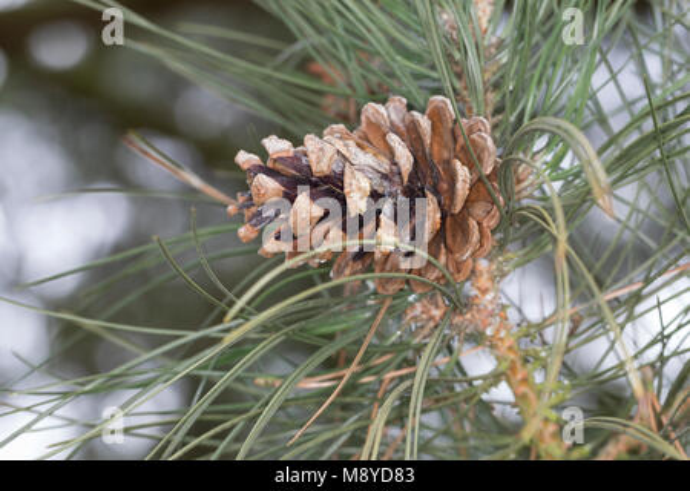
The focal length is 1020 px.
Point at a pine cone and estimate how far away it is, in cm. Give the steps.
Position in the image: (388, 180)
Opposite edges: (229, 207), (496, 186)
Size in the image = sqrt((496 - 229)**2 + (207 - 186)**2) = 268 px
Physical size ~ 6.7 cm
Depth = focal length * physical size / size in the image = 1020 * 6.7 / 268 = 25.5 cm
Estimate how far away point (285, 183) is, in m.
0.252
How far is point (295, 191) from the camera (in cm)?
25.2
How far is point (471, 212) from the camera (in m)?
0.260
